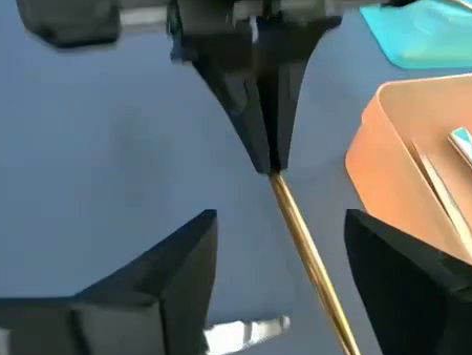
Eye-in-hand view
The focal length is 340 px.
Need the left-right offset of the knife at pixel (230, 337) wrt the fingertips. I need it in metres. 0.025 meters left
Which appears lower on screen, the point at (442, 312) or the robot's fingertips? The point at (442, 312)
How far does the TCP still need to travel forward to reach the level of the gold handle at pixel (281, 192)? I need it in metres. 0.061 meters
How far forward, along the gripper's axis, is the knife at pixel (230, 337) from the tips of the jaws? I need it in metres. 0.042 meters
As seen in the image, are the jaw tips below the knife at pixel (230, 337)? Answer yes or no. No
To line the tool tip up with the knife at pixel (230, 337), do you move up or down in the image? Down
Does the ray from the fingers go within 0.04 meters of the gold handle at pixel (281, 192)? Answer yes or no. Yes
